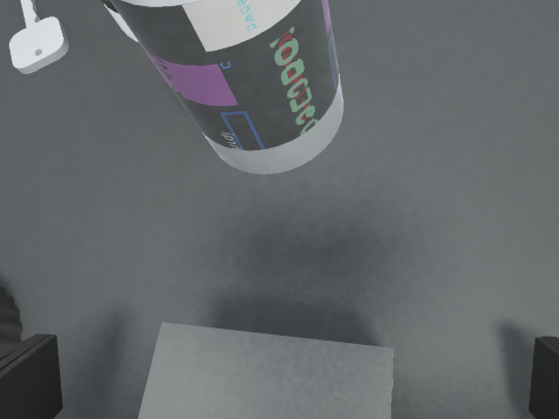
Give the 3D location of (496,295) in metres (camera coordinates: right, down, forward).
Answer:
(0.058, 0.023, 0.112)

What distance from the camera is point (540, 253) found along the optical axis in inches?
4.47

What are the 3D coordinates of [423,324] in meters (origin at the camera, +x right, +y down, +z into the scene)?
(0.039, 0.031, 0.113)

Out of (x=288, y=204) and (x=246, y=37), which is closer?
(x=246, y=37)

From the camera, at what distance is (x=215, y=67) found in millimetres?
100

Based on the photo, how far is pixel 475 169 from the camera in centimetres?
12.8

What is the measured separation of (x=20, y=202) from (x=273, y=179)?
9.8 centimetres

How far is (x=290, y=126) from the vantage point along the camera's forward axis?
124 millimetres

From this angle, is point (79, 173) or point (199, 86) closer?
point (199, 86)

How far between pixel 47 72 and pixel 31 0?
0.161ft

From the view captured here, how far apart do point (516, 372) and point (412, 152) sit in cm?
6.8

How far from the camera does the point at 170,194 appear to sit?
151 millimetres

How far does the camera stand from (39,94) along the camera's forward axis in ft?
0.618

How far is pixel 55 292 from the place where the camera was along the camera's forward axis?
145 mm

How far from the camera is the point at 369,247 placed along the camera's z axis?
0.126m

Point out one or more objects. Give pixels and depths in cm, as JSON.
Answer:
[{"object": "key", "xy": [37, 39], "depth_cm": 19.8}, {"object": "block", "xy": [263, 400], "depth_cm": 7.3}]

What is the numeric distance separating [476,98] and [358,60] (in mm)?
43
